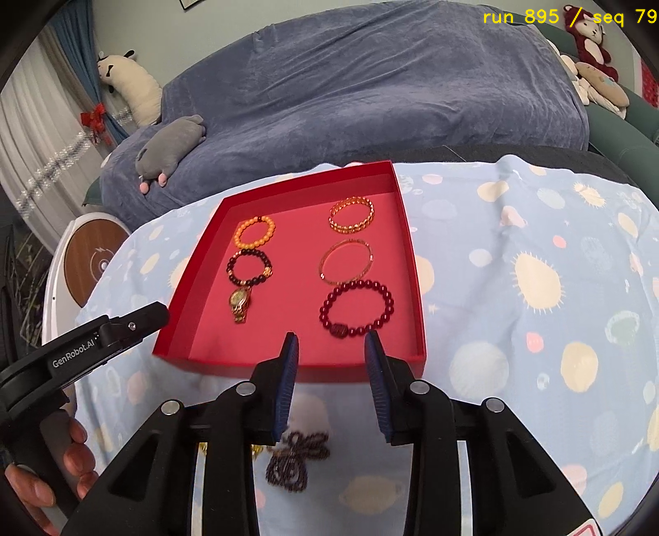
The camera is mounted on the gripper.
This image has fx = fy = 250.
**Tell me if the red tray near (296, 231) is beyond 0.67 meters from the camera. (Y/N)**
N

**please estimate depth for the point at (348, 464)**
Around 0.146 meters

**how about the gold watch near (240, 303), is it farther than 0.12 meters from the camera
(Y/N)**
Y

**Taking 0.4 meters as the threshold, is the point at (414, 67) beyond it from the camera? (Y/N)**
Y

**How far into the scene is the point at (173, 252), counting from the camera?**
Around 0.391 meters

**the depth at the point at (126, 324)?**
Around 0.114 meters

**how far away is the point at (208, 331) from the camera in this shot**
Around 0.256 meters

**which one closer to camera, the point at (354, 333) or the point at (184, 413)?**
The point at (184, 413)

